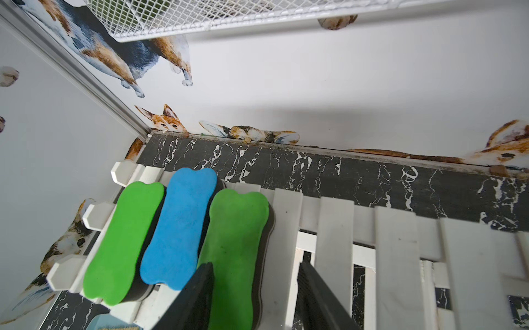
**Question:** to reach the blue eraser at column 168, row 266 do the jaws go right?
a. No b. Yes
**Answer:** a. No

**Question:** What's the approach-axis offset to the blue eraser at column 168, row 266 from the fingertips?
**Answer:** 0.8 centimeters

